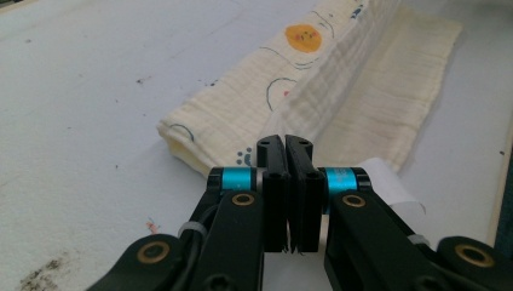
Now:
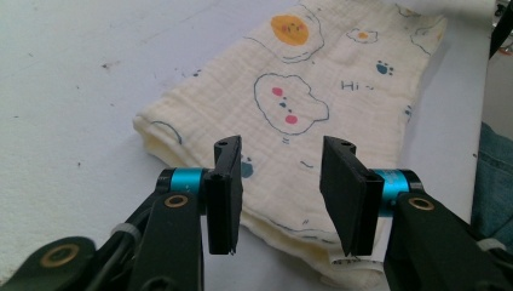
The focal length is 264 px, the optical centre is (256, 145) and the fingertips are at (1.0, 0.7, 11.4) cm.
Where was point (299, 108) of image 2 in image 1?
[309, 109]
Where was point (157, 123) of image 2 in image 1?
[174, 126]
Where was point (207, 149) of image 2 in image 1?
[217, 144]
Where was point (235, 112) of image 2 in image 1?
[247, 113]
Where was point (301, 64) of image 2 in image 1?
[313, 70]
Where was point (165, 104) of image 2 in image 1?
[182, 110]
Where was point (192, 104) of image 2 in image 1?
[207, 109]
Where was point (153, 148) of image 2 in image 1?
[176, 151]
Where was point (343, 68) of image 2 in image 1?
[353, 71]
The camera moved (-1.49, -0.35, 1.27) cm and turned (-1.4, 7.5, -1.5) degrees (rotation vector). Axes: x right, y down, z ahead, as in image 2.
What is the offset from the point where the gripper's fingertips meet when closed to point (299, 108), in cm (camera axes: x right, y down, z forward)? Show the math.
In image 1: (309, 109)
Lens distortion: small
Without the rotation = (309, 109) rotated by (1.4, -7.5, 1.5) degrees = (275, 104)
Disparity in x = 275 - 299 = -24 px
Pixels from centre = 275 - 256 = 19 px
Depth = (focal length · move right - pixels from centre · move ahead) / disparity = (264 · (-1.49) - 19 · 1.27) / (-24) = (-393.36 - 24.13) / (-24) = -417.49 / (-24) = 17.4 cm
Right of the camera = (x - centre x) · depth / focal length = (299 - 256) · 17.4 / 264 = 2.8 cm
Down from the camera = (y - centre y) · depth / focal length = (108 - 145) · 17.4 / 264 = -2.4 cm
Offset = (right, down, depth) - fingertips = (2.8, -2.4, 17.4) - (1.0, 0.7, 11.4) = (1.8, -3.1, 6.0) cm
If I closed now, would that point be between the fingertips? no
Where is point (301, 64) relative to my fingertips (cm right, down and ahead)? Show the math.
In image 1: (313, 70)
Lens distortion: small
Without the rotation = (313, 70) rotated by (1.4, -7.5, 1.5) degrees = (280, 66)
Disparity in x = 280 - 301 = -21 px
Pixels from centre = 280 - 256 = 24 px
Depth = (focal length · move right - pixels from centre · move ahead) / disparity = (264 · (-1.49) - 24 · 1.27) / (-21) = (-393.36 - 30.48) / (-21) = -423.84 / (-21) = 20.2 cm
Right of the camera = (x - centre x) · depth / focal length = (301 - 256) · 20.2 / 264 = 3.4 cm
Down from the camera = (y - centre y) · depth / focal length = (64 - 145) · 20.2 / 264 = -6.2 cm
Offset = (right, down, depth) - fingertips = (3.4, -6.2, 20.2) - (1.0, 0.7, 11.4) = (2.4, -6.9, 8.8) cm
If I closed now, would that point be between the fingertips? no
